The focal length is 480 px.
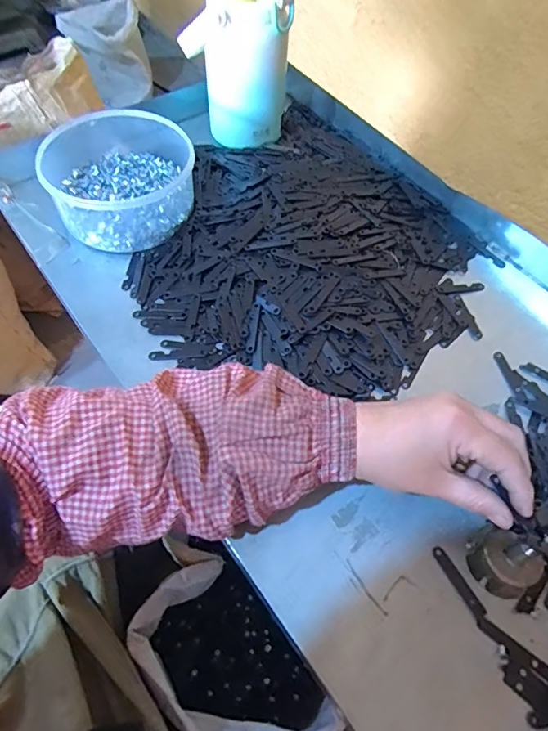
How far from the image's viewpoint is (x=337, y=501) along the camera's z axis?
0.364 m

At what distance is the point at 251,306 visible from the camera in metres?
0.447

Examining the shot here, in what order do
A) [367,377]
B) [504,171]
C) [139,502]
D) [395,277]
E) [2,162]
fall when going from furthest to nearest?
1. [504,171]
2. [2,162]
3. [395,277]
4. [367,377]
5. [139,502]

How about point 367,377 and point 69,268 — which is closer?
point 367,377

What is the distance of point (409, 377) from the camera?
1.398ft

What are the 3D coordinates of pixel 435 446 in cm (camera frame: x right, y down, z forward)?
(10.1, 5.0, 29.9)

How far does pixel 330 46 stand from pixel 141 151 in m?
1.376

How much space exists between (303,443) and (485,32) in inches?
50.53

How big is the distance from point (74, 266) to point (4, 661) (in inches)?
14.40

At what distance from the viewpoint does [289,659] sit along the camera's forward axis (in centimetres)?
61.3

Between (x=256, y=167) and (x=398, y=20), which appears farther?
(x=398, y=20)

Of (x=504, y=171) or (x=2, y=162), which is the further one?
(x=504, y=171)

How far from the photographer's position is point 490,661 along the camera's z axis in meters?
0.313

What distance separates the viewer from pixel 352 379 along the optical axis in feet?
1.368

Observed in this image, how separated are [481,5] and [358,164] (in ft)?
3.008

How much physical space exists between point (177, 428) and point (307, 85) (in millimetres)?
527

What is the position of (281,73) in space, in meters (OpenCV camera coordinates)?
(0.009, -0.322, 0.531)

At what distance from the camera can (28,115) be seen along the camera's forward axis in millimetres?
1100

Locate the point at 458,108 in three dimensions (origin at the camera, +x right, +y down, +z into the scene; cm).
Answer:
(50.2, -70.0, 130.8)

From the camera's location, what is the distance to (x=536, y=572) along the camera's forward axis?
1.082ft

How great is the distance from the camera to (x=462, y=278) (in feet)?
1.607

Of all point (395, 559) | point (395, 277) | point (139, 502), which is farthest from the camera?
point (395, 277)

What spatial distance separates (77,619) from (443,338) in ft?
1.421
